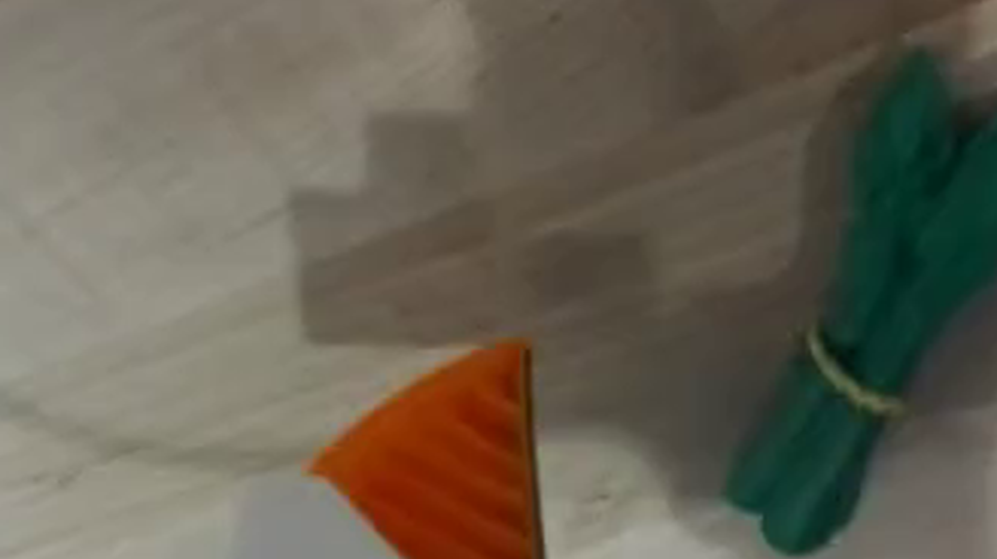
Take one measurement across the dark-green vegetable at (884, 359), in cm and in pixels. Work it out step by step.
True span ≈ 10.2 cm
Opposite edges: (811, 551), (982, 102)
Span in the image = √((982 − 811)² + (551 − 102)²) = 480 px
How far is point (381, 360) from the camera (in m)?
0.24
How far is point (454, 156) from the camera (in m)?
0.21
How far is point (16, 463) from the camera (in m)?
0.25
